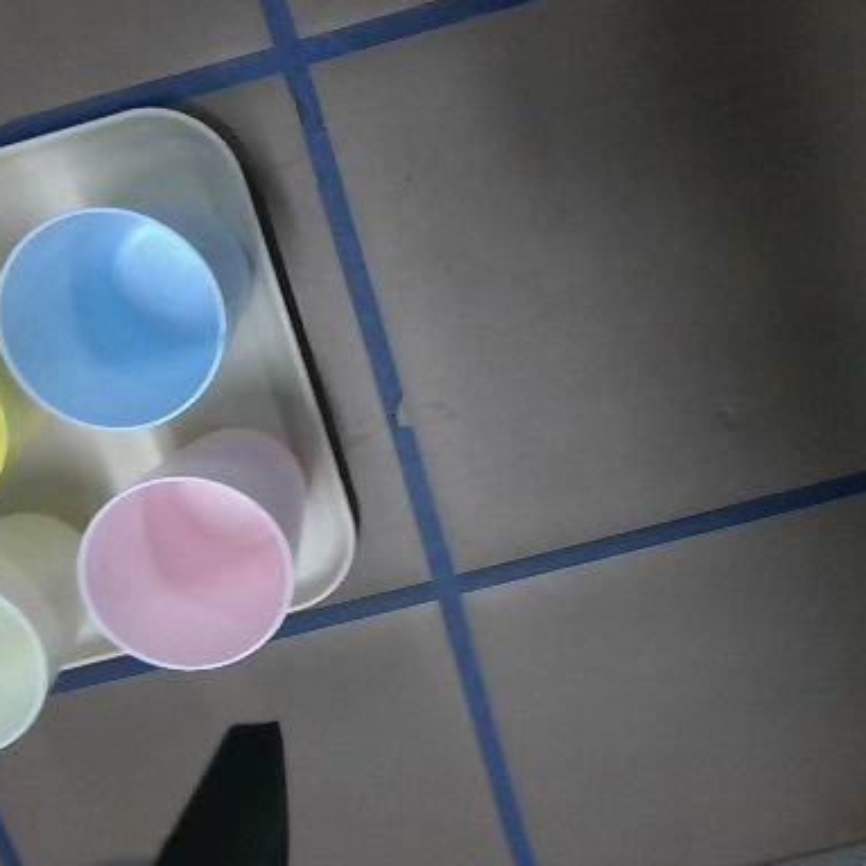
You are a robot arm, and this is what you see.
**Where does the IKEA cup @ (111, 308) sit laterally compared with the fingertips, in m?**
Roughly 0.17 m to the left.

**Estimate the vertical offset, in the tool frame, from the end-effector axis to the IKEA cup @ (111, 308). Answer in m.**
The gripper should go 0.05 m up.

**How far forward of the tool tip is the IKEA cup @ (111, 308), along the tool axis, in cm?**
Roughly 25 cm ahead of the tips.

